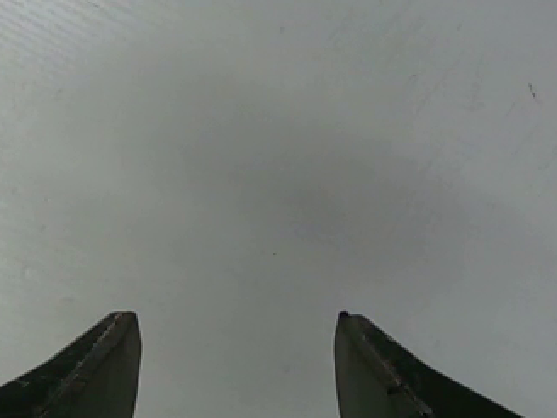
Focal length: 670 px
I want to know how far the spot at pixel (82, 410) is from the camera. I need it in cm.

9.7 centimetres

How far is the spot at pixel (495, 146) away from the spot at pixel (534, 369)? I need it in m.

0.107 metres

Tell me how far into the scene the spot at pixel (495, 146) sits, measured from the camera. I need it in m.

0.285 metres

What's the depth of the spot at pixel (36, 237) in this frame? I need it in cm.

24.4 centimetres

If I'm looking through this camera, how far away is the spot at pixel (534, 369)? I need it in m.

0.313 metres

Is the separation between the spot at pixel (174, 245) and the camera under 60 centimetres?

Yes

